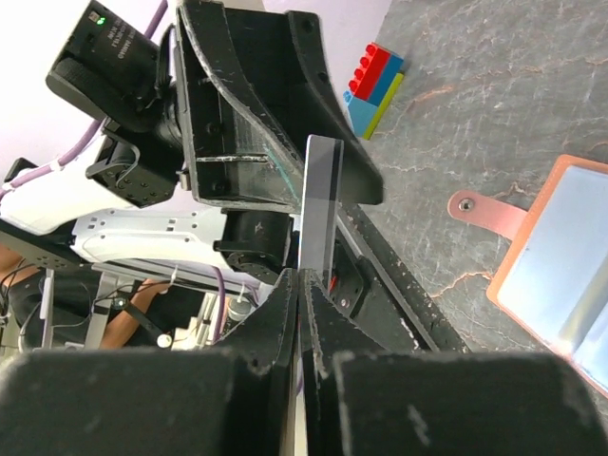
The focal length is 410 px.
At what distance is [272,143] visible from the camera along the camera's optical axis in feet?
0.59

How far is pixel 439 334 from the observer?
328 millimetres

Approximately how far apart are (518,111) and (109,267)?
72.9cm

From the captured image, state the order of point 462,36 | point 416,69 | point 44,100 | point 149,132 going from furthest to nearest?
point 44,100
point 416,69
point 462,36
point 149,132

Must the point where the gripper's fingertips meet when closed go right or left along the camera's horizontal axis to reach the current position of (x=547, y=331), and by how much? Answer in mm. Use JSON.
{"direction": "right", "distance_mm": 138}

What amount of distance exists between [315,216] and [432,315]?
23.4cm

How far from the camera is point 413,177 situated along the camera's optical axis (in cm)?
42.2

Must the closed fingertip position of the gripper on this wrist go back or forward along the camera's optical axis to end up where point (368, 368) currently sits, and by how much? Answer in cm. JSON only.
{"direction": "back", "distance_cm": 11.7}

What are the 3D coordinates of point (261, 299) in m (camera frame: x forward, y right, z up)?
(0.840, -0.086, -0.147)

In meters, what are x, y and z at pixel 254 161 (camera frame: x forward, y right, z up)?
(0.193, -0.023, 0.031)

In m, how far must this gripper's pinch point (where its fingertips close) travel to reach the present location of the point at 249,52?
0.13

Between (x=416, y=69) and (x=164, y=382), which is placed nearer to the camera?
(x=164, y=382)

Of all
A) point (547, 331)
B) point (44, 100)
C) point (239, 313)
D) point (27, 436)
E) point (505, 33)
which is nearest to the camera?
point (27, 436)

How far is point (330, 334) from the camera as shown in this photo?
0.09 metres

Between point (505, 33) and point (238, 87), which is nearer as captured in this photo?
point (238, 87)

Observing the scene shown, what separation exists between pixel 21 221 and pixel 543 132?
51.0 centimetres

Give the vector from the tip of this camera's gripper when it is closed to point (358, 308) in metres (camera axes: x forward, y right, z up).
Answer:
(0.297, 0.061, -0.070)

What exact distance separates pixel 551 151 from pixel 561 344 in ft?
0.41

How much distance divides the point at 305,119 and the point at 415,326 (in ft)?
0.75

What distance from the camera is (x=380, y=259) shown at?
0.44 metres

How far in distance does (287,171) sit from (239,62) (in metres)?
0.07

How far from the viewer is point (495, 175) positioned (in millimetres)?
312

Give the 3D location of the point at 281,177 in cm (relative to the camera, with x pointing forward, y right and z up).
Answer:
(18.1, -1.0, 2.2)

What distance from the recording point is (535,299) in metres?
0.24

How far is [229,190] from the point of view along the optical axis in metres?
0.21

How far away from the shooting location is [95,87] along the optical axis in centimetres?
25.1

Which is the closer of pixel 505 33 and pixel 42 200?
pixel 505 33
